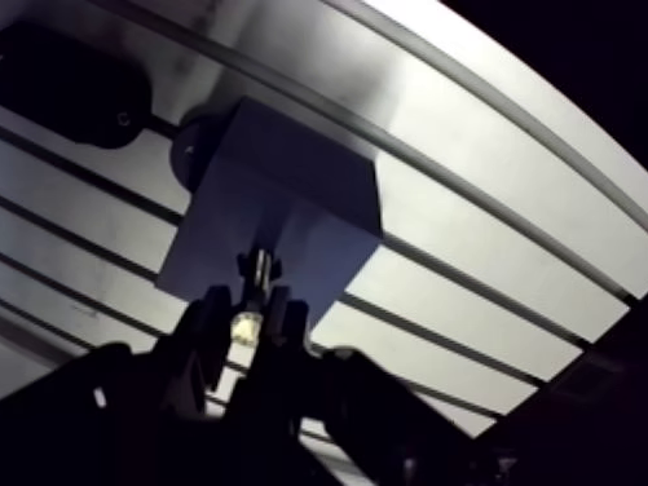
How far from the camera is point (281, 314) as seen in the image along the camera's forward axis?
158 mm

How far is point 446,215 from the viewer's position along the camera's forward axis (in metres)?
0.270

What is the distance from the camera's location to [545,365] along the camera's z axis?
34.0cm

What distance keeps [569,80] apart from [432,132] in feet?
0.259

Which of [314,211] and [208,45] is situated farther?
[208,45]

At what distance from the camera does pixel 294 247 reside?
0.201 meters

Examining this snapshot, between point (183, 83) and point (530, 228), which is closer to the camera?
point (183, 83)

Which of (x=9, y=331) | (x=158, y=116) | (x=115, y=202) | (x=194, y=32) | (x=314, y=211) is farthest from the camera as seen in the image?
(x=9, y=331)

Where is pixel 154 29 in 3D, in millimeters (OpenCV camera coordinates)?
(-84, -106, 218)

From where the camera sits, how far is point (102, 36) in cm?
21.6

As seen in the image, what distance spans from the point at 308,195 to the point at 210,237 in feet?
0.144

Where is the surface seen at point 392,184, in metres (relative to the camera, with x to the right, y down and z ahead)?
(0.036, -0.031, 0.260)

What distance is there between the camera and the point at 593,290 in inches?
11.70

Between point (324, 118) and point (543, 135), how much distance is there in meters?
0.119

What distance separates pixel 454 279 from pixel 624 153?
130mm

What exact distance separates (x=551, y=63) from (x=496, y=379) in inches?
9.29

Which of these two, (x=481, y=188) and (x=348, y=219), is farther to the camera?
(x=481, y=188)

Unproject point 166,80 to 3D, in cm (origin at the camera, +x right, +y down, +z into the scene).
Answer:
(-7.9, -8.1, 23.0)

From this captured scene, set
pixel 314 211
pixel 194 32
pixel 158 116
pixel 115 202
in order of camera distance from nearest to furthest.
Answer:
pixel 314 211, pixel 194 32, pixel 158 116, pixel 115 202

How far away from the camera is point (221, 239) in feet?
0.655

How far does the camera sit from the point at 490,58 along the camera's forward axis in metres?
0.218

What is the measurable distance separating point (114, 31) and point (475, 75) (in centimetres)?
18.1

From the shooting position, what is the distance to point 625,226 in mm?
268
